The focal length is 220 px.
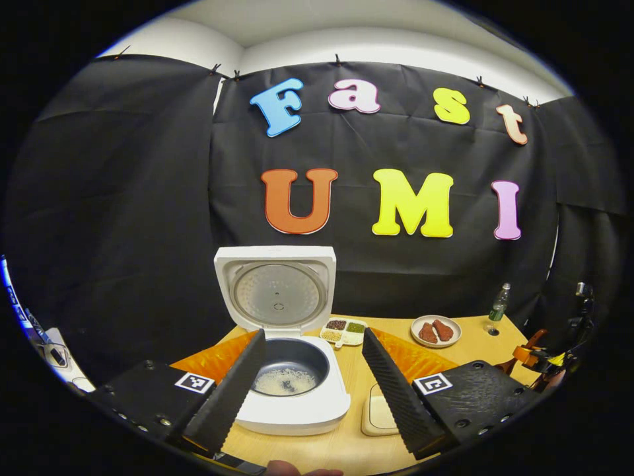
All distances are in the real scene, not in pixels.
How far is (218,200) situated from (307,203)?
0.38m

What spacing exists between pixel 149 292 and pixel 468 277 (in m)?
1.31

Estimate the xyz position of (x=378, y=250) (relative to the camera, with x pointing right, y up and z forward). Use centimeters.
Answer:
(24.1, -5.4, 79.8)

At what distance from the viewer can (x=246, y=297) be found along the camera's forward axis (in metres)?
0.40

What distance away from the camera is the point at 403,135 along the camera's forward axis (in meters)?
0.70

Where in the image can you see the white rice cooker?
(297, 413)

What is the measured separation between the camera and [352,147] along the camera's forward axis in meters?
0.75

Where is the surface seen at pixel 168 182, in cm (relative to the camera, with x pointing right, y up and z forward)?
(-58.3, 24.9, 64.6)

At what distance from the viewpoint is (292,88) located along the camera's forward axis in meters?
0.72

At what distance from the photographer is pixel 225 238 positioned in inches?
34.06

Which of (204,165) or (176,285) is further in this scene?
(204,165)

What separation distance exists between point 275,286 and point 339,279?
47.5 centimetres

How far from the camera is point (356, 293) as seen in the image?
2.705ft

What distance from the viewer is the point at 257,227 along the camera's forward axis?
0.84 metres

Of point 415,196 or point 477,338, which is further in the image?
point 415,196

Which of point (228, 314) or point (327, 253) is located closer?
point (327, 253)

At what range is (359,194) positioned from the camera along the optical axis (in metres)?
0.78

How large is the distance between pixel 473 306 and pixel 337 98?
1.22 meters
